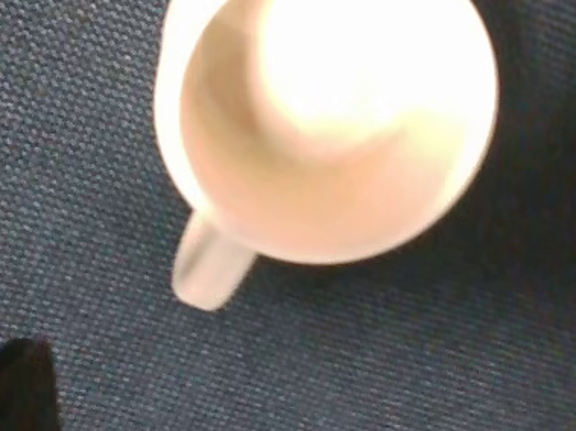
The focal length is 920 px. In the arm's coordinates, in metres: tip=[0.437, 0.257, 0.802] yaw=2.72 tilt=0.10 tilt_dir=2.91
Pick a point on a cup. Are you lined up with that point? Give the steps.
Cup: at (327, 85)
Where the gripper would land: (306, 277)
Gap right in the picture ≈ 0.008 m
Gap up in the picture ≈ 0.024 m
Picture right, in the arm's axes = (cos(yaw), sin(yaw)) = (cos(2.72), sin(2.72)) = (-0.912, 0.409)
Picture up, in the arm's axes = (-sin(yaw), cos(yaw)) = (-0.409, -0.912)
Move = gap right × picture right + gap up × picture up = 0.008 × (-0.912, 0.409) + 0.024 × (-0.409, -0.912) = (-0.017, -0.019) m
New position = tip + move = (0.437, 0.257) + (-0.017, -0.019) = (0.420, 0.238) m
Distance to move = √((-0.017)² + (-0.019)²) = 0.025 m
Lined up (within 0.02 m)? 0.025 ≥ 0.02, so no
